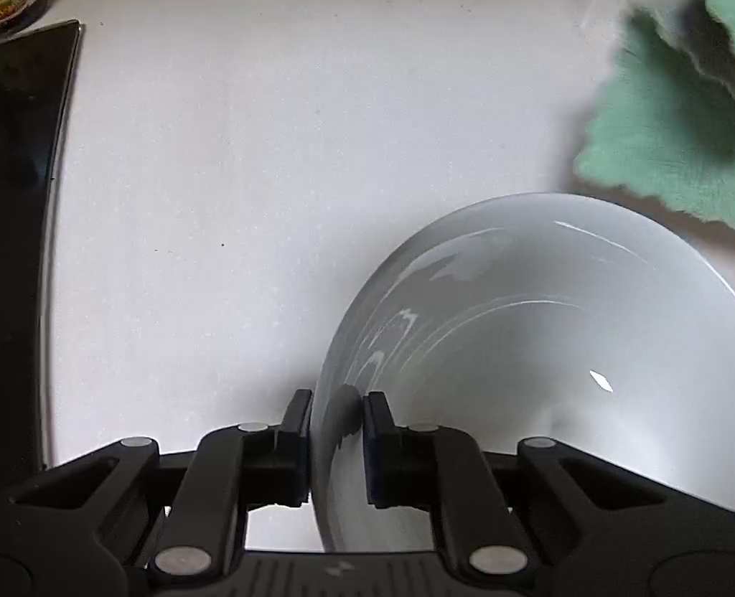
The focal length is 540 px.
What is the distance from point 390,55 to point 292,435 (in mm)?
256

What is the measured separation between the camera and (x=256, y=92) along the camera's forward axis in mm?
270

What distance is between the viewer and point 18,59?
0.881 ft

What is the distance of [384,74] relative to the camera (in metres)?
0.28

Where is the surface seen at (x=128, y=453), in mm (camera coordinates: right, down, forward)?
(-42, 28, 87)

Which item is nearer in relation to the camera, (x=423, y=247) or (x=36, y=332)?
(x=423, y=247)

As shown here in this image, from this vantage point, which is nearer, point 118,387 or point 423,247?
point 423,247

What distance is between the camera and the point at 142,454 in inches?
3.40

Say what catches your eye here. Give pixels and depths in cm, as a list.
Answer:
- white bowl [559, 356]: 18.1 cm
- pale counter [272, 134]: 25.8 cm

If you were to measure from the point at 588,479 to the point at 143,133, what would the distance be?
10.08 inches

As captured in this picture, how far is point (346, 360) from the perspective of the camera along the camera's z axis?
0.13m

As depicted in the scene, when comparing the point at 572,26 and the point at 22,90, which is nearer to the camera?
the point at 22,90

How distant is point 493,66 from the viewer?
300 millimetres

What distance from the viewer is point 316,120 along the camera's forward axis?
264 mm

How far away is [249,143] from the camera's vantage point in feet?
0.83

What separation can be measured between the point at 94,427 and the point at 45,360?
0.04m

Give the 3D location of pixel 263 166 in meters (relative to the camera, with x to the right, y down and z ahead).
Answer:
(-0.050, -0.063, 0.248)

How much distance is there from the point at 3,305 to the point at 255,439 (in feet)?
0.56
